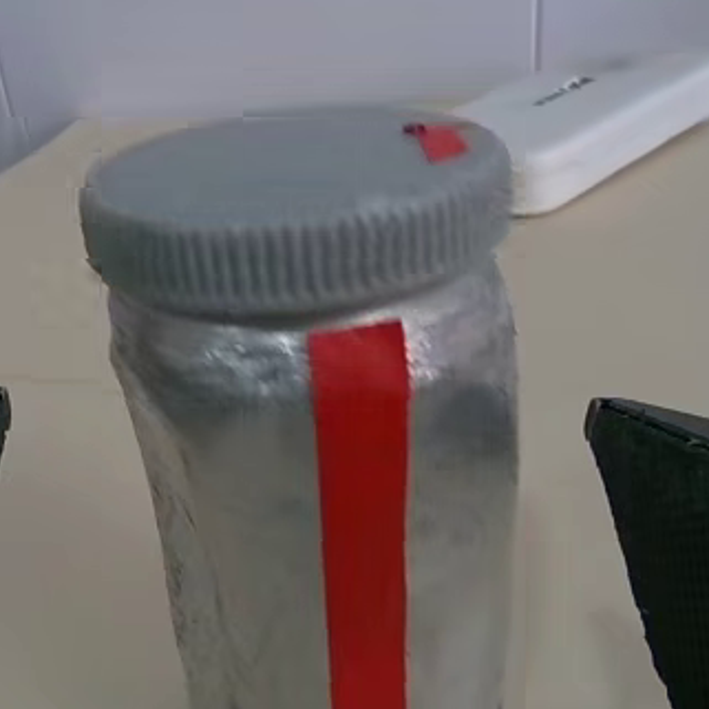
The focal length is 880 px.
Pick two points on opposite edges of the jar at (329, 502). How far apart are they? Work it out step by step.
True size ≈ 4.4 cm
Opposite edges: (156, 508), (513, 496)
Apparent size = √((513 - 156)² + (508 - 496)²) = 357 px
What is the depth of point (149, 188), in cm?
9.1
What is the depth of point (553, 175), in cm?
39.9
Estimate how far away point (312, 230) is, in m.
0.076
